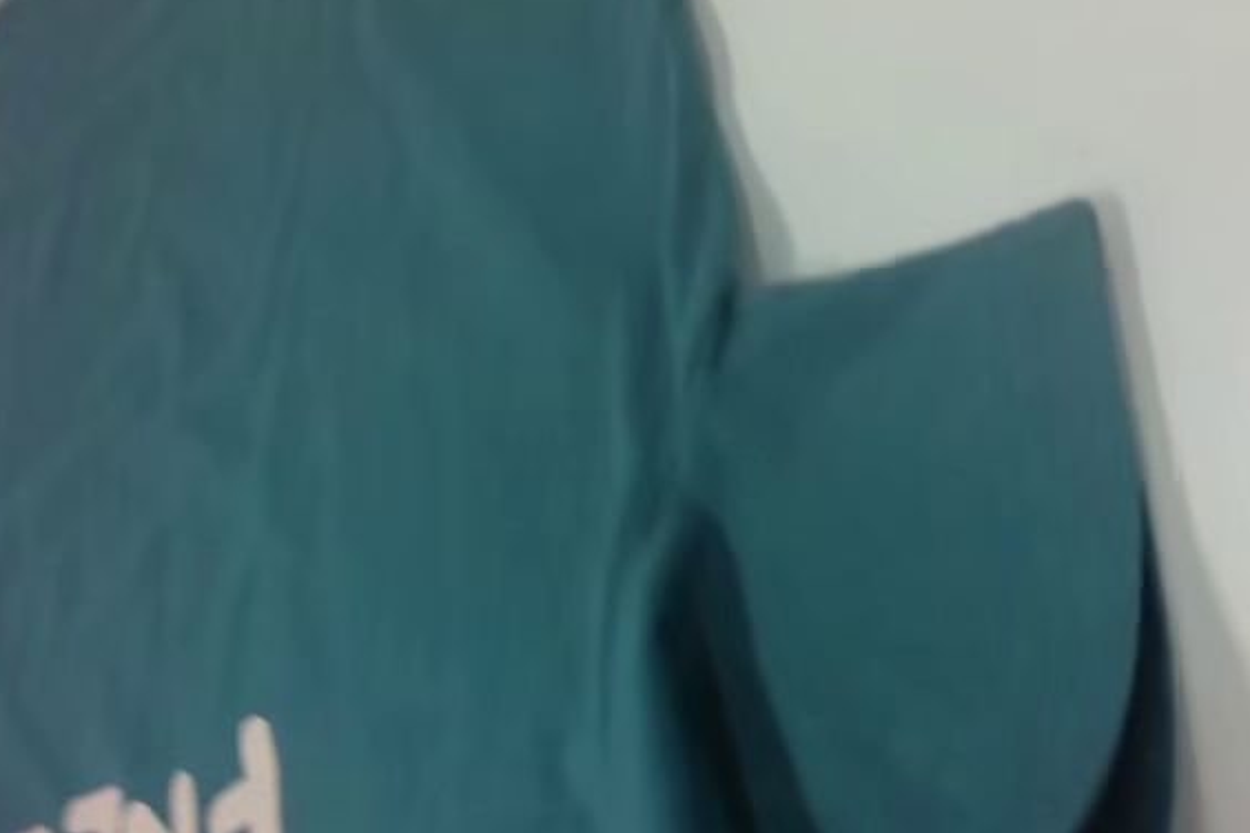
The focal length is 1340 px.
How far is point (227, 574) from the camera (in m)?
0.412
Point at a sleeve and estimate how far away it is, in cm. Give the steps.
Pixel: (934, 639)
Endpoints: (718, 673), (1155, 616)
Size in the image = √((1155 - 718)² + (673 - 616)²) = 441 px
Real size ≈ 8.8 cm
Depth = focal length · real size / size in the image = 1340 · 8.8 / 441 = 26.7 cm
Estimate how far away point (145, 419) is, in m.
0.471
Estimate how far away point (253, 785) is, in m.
0.375
